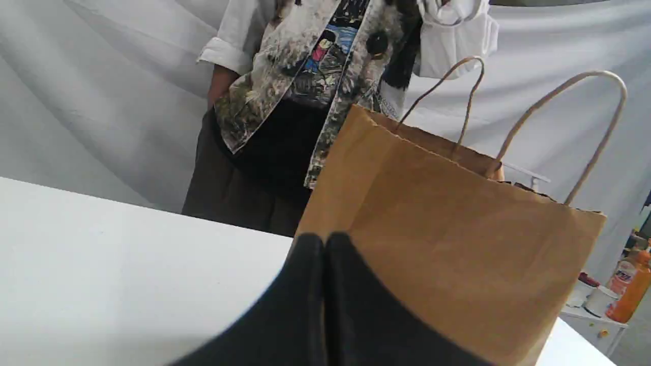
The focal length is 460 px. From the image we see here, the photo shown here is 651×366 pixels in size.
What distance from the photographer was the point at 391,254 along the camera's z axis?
0.326m

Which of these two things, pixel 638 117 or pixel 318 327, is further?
pixel 638 117

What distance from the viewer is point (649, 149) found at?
1794mm

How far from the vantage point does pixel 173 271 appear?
0.555 metres

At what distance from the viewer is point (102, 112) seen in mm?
993

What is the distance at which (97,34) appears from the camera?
3.110 feet

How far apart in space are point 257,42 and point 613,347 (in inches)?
61.12

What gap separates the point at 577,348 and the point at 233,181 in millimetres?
690

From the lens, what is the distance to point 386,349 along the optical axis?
6.5cm

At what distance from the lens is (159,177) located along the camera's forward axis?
3.516 feet

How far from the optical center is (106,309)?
45.1cm

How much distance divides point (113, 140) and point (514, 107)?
121.2 centimetres

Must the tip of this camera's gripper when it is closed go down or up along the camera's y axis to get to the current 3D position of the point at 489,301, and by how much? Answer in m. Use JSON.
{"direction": "down", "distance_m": 0.079}

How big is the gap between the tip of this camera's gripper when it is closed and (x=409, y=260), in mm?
220

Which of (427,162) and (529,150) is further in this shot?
(529,150)

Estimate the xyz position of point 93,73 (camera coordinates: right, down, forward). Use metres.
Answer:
(-0.473, -0.173, 0.965)

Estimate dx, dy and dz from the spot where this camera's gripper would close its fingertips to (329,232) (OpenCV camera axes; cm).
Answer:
(0.6, 3.1, 24.4)

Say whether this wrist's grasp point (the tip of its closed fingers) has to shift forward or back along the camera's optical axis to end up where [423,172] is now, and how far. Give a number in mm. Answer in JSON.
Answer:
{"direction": "forward", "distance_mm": 187}

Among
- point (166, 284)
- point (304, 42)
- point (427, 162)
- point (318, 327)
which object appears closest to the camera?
point (318, 327)

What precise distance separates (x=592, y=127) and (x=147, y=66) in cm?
153.1

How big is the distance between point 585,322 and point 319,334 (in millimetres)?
1723

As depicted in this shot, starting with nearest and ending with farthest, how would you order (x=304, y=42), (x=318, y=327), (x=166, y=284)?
1. (x=318, y=327)
2. (x=166, y=284)
3. (x=304, y=42)

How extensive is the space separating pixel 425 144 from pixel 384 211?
180 millimetres

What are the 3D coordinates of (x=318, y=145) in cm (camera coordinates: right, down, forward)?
(-0.2, -2.2, 87.5)

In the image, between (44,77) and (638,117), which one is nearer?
(44,77)

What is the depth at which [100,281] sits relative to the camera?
48.6cm

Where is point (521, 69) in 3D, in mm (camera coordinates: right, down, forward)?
(644, -276, 1473)
